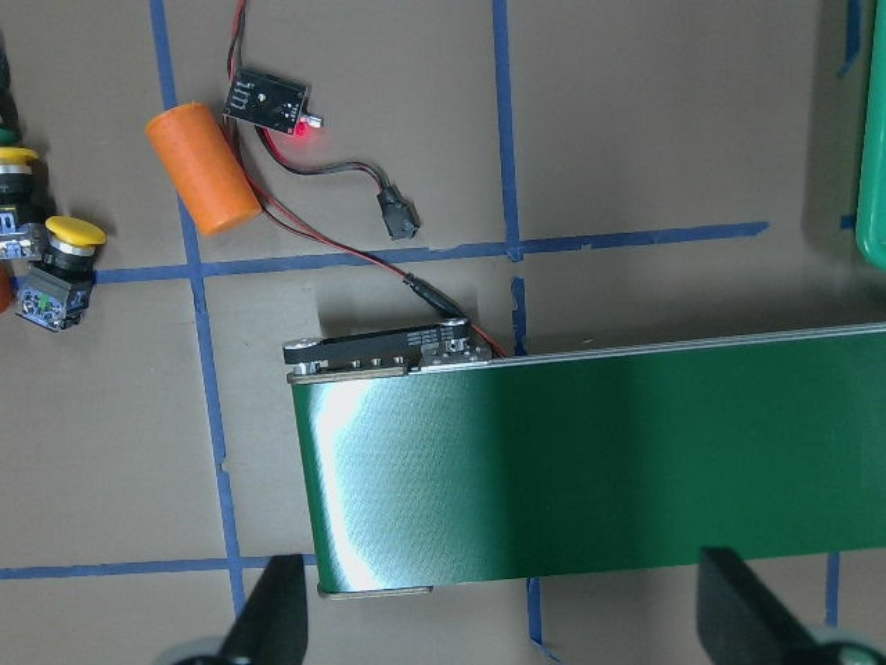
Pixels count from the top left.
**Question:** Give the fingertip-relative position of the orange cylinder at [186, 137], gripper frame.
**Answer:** Left: 191 millimetres; up: 162 millimetres; forward: 295 millimetres.

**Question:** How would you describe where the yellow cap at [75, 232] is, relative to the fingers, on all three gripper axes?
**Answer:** Left: 277 millimetres; up: 99 millimetres; forward: 307 millimetres.

